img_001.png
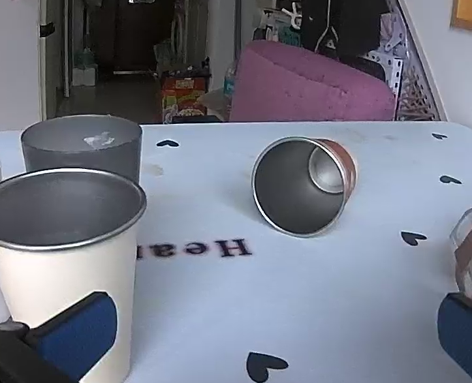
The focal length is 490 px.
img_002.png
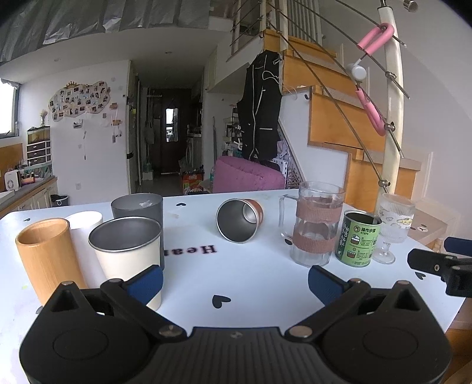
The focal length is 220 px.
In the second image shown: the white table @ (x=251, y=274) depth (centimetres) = 32.4
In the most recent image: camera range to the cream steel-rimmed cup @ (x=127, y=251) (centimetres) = 18.2
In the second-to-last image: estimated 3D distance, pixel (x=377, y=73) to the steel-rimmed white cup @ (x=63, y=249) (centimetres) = 100.4
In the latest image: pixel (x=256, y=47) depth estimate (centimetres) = 111.4
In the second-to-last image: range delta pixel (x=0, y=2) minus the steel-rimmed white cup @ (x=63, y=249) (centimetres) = 225.8
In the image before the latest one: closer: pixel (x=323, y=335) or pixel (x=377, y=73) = pixel (x=323, y=335)
